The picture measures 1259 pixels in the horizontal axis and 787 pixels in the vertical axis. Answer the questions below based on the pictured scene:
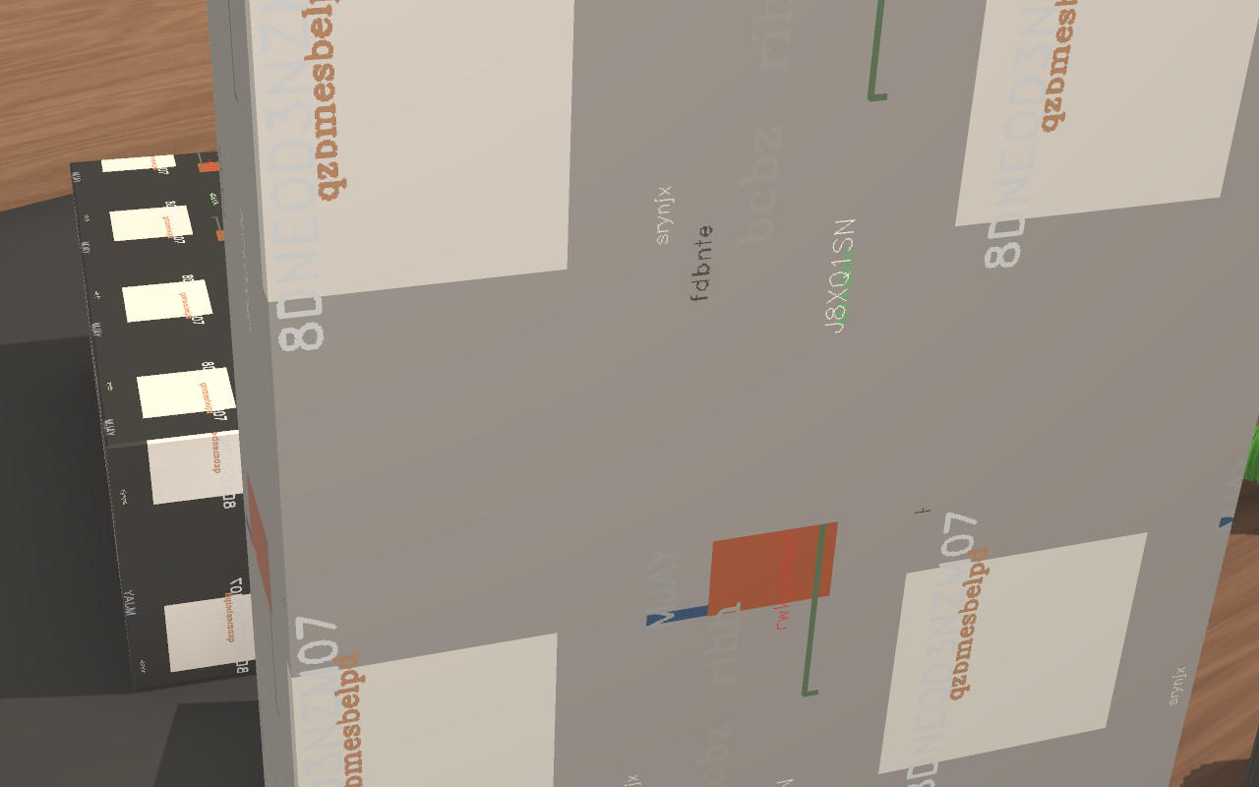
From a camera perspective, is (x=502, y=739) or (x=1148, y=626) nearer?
(x=502, y=739)

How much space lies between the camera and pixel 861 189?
0.312 meters

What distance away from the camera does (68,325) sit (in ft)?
2.463

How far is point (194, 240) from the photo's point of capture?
62.5 centimetres

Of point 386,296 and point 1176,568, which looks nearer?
point 386,296

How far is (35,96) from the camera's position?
2.722ft

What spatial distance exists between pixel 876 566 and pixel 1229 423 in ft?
0.252

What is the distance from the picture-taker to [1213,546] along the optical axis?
1.256 feet

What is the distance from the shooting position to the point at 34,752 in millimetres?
530

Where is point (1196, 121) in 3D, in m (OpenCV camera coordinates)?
(0.100, -0.048, 0.328)

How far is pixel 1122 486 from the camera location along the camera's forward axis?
14.41 inches

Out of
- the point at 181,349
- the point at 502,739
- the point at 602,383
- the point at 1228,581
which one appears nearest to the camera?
the point at 602,383

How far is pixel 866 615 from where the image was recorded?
36.1 cm

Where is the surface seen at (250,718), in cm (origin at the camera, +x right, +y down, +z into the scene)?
(-11.1, 9.5, 54.6)

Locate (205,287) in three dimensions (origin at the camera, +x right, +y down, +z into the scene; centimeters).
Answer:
(-13.6, -3.4, 59.6)

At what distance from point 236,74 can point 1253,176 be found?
0.595ft

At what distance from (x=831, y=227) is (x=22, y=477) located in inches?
16.63

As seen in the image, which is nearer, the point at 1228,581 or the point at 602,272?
the point at 602,272

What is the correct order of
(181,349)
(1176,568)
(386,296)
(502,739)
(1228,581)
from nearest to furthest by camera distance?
(386,296), (502,739), (1176,568), (181,349), (1228,581)

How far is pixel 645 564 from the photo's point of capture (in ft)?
1.105

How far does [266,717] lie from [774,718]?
0.104 m

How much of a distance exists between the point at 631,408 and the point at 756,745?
0.284 feet

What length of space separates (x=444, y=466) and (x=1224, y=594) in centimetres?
38.6
